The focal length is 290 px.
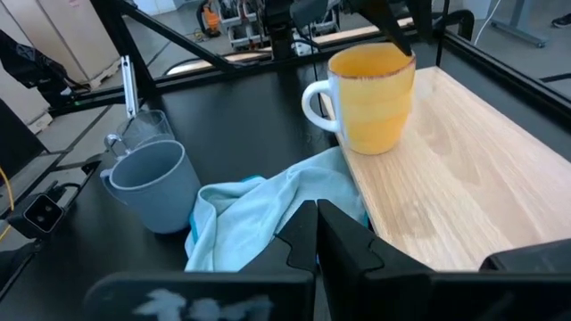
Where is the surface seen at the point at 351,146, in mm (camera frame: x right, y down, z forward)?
(74, -17, 333)

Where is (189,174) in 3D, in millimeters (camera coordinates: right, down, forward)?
(-114, 15, 333)

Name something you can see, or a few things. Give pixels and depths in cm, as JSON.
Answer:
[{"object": "orange mug", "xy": [374, 88], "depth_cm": 26.9}]

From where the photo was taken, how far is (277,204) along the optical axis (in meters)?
0.31

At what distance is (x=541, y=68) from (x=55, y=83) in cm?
283.5

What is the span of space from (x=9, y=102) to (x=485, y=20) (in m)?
4.32

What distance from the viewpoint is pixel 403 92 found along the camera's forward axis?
28.0 centimetres

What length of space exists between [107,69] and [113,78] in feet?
0.58

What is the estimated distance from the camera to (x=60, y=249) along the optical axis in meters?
0.37

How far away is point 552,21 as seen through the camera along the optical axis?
259.5 centimetres

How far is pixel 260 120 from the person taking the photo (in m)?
0.52

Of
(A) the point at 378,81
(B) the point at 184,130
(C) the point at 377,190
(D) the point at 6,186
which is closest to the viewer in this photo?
(A) the point at 378,81

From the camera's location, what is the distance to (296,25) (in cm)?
26.2

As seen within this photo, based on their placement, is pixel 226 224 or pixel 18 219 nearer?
pixel 226 224

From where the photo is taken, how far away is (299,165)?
0.38 meters

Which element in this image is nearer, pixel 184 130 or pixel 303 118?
pixel 303 118

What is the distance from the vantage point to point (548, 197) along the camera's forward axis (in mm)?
249

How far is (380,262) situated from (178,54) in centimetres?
364.7
